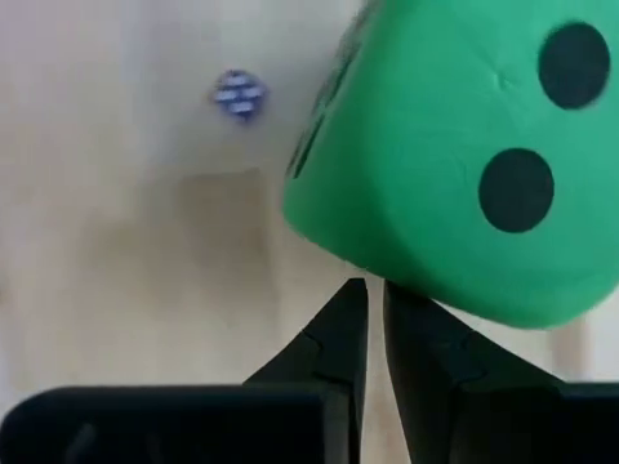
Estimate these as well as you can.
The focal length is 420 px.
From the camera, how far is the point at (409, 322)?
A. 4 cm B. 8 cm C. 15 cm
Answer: B
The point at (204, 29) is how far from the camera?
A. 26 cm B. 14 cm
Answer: B
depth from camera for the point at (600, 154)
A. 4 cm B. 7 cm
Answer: B
